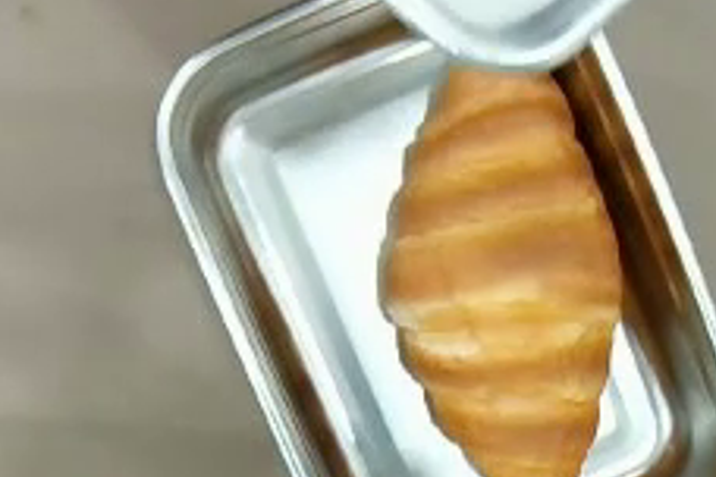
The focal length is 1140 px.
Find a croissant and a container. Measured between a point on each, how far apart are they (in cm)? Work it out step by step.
Croissant: at (504, 255), depth: about 31.7 cm
Container: at (287, 130), depth: about 35.6 cm
Offset in the image plane: about 7.7 cm
Depth offset = 35.6 - 31.7 = 3.9 cm
Distance = sqrt(offset in the image plane^2 + depth offset^2) = sqrt(7.7^2 + 3.9^2) = 8.6 cm
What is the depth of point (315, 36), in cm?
33.1
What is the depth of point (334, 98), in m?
0.35
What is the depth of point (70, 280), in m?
0.36
